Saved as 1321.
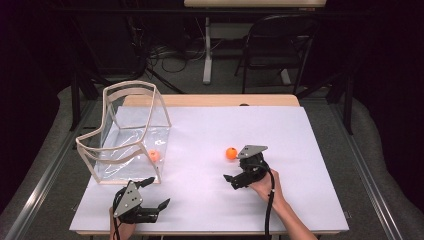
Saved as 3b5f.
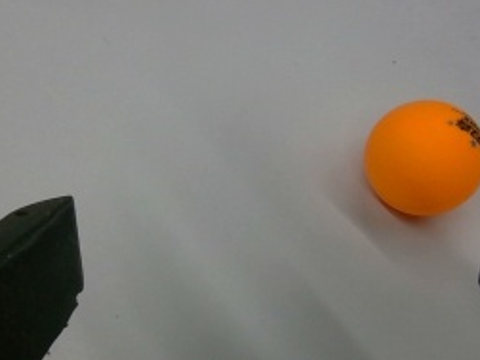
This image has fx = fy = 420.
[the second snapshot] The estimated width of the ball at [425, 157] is 4cm.
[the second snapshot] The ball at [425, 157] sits 13cm from the camera.
